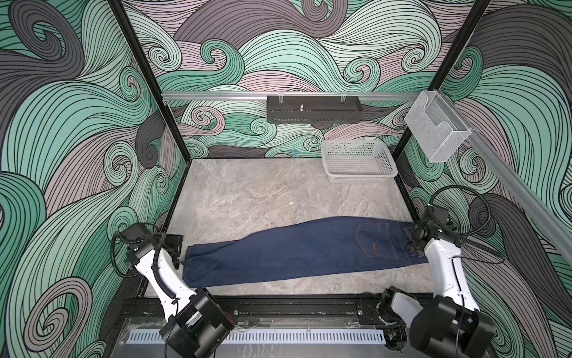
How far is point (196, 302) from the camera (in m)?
0.409
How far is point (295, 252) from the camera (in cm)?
89.6
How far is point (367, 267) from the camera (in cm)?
84.7
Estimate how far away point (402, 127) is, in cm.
114.2
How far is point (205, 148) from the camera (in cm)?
124.1
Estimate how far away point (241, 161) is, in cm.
124.1
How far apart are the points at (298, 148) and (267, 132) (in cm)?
20.7
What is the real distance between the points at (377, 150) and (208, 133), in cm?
94.1
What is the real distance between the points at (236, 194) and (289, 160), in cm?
36.4
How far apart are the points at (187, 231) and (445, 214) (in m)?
0.960
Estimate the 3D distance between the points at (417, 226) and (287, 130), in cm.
72.8
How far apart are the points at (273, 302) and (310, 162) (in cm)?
73.7
